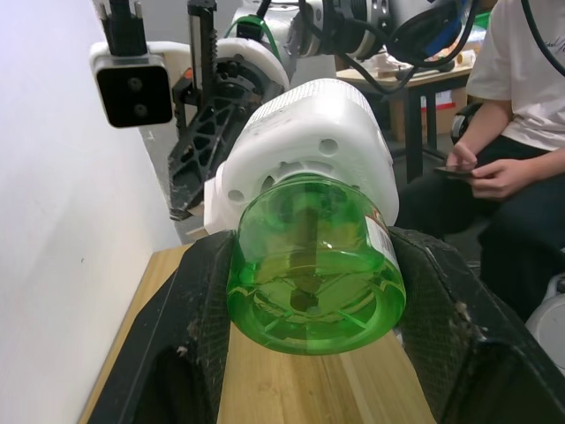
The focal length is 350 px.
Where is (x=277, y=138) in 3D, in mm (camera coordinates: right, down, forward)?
(-1, -21, 97)

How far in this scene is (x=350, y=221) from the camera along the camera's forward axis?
0.082 metres

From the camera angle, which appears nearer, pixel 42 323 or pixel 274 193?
pixel 274 193

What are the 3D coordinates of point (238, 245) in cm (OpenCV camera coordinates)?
(-1.1, 0.8, 8.7)

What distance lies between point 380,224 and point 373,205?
0.010 metres

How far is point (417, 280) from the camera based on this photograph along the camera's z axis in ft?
0.241

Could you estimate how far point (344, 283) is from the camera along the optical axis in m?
0.077

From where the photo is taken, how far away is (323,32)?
26.8cm

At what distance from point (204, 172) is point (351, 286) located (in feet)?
0.247

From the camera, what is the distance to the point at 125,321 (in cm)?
39.4

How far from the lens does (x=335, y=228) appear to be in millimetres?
80

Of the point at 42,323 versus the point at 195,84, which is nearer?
the point at 195,84

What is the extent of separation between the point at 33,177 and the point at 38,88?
0.095m

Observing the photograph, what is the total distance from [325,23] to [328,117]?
20.7cm

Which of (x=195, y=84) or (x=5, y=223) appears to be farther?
(x=5, y=223)

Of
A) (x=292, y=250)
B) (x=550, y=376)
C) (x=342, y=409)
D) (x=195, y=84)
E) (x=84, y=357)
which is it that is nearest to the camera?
(x=550, y=376)

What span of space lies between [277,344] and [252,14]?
0.198 metres

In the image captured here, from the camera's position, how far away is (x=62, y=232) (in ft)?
1.066

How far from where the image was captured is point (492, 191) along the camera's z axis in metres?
0.821

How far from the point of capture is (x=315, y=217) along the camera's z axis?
8.3cm

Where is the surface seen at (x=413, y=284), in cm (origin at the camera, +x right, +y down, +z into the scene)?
(2.9, 1.6, 7.6)

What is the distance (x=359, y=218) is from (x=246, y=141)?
41mm

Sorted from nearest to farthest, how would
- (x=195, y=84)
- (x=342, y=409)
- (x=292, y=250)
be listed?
(x=292, y=250)
(x=195, y=84)
(x=342, y=409)
